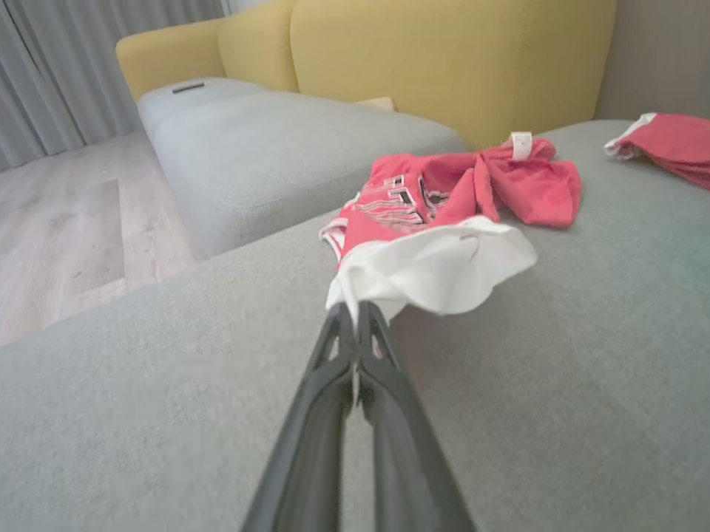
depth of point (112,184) 75.4 in
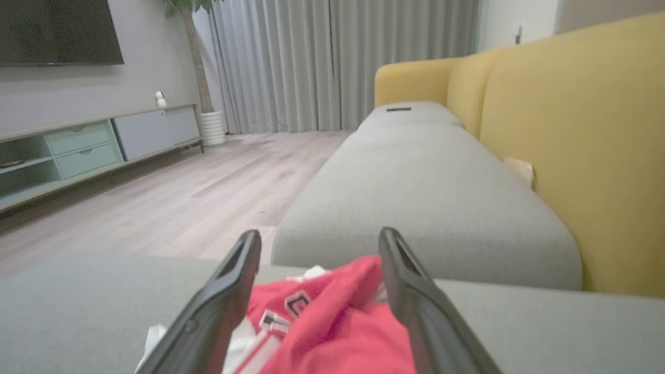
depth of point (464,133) 47.6 in
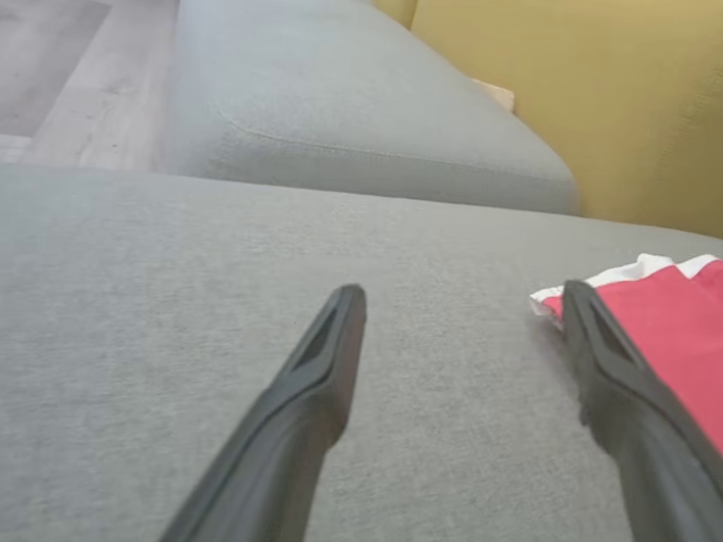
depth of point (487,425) 8.8 in
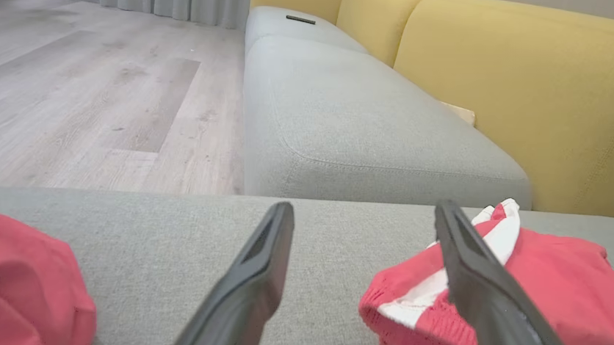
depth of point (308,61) 41.8 in
